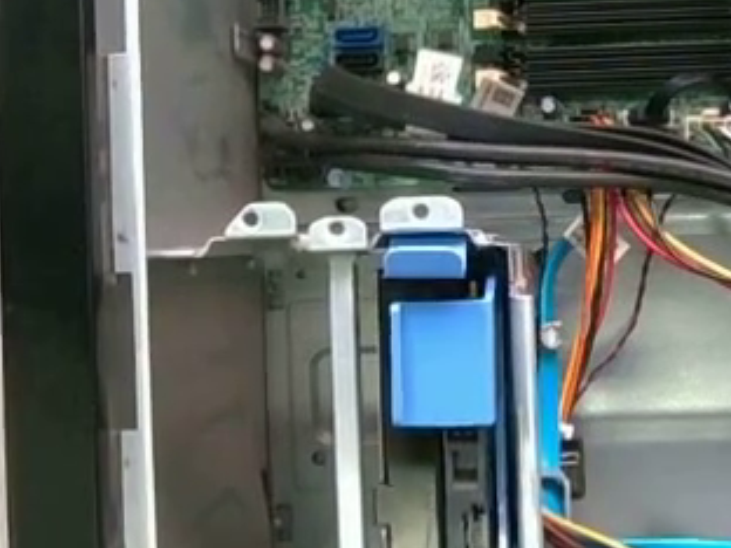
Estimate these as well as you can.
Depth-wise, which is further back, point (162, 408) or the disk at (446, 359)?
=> point (162, 408)
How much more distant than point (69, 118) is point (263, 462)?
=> 16.1 cm
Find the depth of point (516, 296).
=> 20.4 cm
